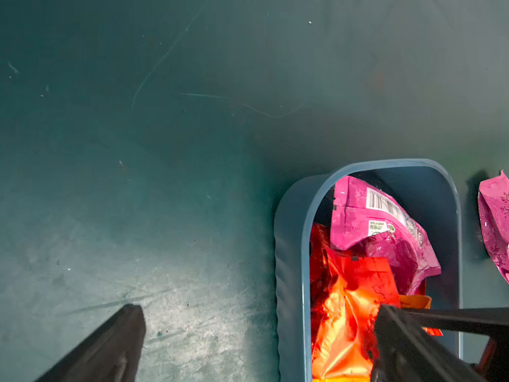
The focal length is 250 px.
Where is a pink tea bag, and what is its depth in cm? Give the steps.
Position in the image: (498, 198)
Endpoints: (496, 177), (507, 282)
Size in the image = √((507 − 496)² + (282 − 177)²) = 106 px
Real size ≈ 13.0 cm
Distance = focal length × real size ÷ size in the image = 250 × 13.0 ÷ 106 = 30.7 cm
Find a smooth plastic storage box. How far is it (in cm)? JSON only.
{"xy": [418, 181], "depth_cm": 21.8}
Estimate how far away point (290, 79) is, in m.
0.22
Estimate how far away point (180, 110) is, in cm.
18.3
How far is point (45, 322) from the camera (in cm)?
15.3
